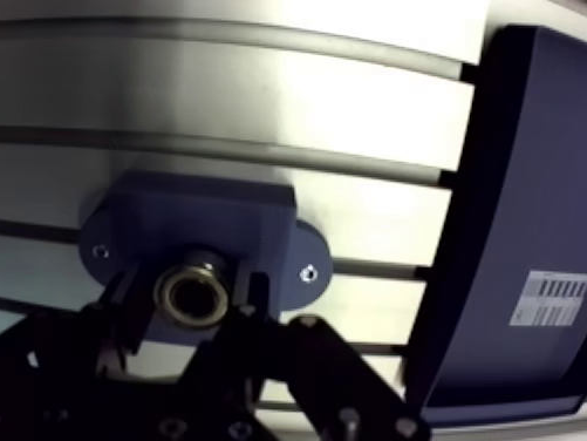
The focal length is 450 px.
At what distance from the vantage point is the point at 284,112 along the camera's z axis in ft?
0.600

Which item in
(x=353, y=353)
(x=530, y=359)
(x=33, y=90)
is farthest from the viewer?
(x=530, y=359)

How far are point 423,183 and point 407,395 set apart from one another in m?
0.121

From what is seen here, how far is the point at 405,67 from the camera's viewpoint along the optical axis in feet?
0.604

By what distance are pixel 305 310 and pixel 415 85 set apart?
0.397 feet

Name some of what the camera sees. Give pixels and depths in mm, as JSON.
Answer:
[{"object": "dark tray", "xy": [539, 176], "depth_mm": 194}, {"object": "white barcode label", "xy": [551, 298], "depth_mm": 224}]

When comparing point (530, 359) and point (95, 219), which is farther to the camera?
point (530, 359)

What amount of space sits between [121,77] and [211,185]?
6.1 cm

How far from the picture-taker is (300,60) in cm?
17.5

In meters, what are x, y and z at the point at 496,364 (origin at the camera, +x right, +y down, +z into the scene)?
(0.122, 0.085, 0.240)

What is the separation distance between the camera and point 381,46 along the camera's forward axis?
18.0cm

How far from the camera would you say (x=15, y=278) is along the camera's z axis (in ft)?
0.683

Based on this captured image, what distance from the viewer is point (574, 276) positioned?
21.9 cm

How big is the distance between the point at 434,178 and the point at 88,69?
164mm

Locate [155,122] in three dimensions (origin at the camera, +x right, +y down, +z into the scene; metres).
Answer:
(-0.058, -0.042, 0.181)

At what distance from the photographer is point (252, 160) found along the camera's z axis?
19.6 centimetres

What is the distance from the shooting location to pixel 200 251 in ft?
0.582

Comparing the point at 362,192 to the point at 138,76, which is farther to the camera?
the point at 362,192
